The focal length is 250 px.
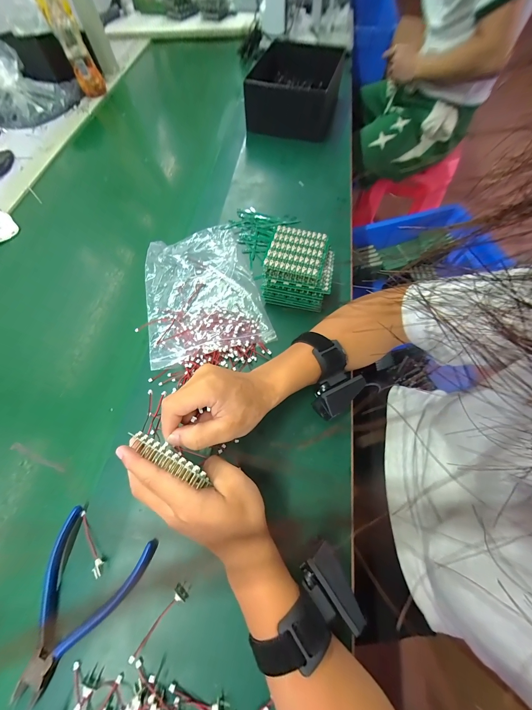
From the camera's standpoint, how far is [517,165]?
4.106 ft

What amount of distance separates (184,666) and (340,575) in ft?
0.546

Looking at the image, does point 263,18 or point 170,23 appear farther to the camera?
point 170,23

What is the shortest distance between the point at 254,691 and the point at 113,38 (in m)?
1.824

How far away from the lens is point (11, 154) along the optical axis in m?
0.613

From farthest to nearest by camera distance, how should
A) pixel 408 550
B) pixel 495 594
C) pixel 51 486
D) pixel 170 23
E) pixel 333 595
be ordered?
1. pixel 170 23
2. pixel 408 550
3. pixel 51 486
4. pixel 495 594
5. pixel 333 595

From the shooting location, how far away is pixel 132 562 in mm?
268

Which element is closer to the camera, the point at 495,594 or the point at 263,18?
the point at 495,594

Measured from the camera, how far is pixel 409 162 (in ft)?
3.385

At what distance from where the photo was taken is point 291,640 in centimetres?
18.9

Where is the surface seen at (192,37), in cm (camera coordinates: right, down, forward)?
(-27.7, -119.4, 95.1)

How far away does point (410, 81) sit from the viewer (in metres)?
0.950

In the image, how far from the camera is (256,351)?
0.360 meters

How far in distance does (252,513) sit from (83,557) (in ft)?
0.672

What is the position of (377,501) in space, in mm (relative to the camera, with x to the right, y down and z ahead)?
(245, 322, 556)

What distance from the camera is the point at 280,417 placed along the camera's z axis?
322 millimetres

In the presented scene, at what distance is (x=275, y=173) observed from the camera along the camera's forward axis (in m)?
0.537

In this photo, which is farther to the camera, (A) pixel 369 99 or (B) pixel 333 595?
(A) pixel 369 99

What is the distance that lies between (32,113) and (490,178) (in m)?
1.863

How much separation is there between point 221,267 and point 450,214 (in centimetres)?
88.7

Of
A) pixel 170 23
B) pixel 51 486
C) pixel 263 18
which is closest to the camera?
pixel 51 486

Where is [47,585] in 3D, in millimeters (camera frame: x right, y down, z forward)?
(-215, 227, 249)

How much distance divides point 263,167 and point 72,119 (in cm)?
59.2
